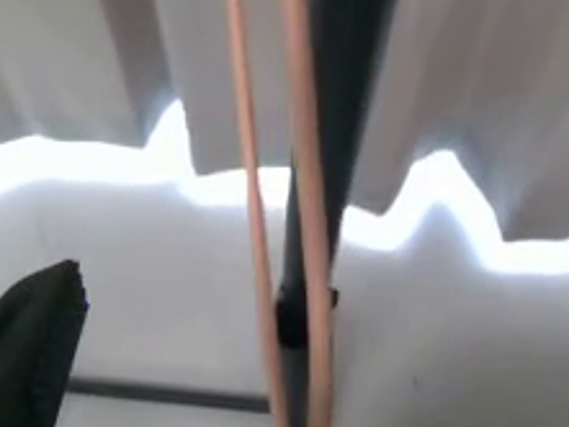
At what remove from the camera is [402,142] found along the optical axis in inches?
38.54

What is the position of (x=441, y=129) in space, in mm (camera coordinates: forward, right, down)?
(1005, 190, -99)

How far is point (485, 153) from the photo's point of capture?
1.058 m

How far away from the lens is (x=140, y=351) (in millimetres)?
1080

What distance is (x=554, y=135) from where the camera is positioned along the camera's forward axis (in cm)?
90.8

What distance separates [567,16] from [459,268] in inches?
16.65

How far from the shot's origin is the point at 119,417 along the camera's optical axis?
1.050 metres

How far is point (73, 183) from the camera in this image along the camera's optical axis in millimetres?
1149

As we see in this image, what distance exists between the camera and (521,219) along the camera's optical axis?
107.5cm

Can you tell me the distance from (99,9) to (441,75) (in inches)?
14.11

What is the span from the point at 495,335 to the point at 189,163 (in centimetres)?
47.4

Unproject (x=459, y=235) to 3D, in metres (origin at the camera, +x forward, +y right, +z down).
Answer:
(1.131, 0.241, 0.030)

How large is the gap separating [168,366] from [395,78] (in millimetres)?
471

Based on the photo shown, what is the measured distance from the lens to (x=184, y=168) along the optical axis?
115.6 cm

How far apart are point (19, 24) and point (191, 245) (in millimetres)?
353

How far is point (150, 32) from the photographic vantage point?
939 mm

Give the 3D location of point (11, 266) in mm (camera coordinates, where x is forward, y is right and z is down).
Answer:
(1111, -355, 71)

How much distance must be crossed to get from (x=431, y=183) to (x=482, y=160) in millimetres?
90
